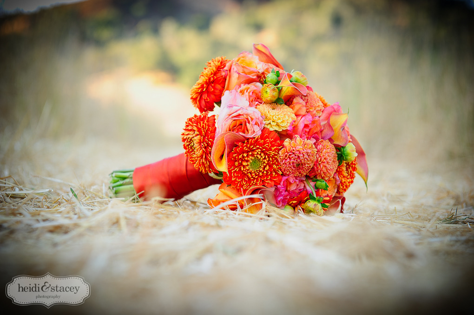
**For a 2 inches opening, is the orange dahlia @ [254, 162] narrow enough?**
no

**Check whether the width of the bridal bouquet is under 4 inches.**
no

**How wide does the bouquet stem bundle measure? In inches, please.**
~2.2 inches

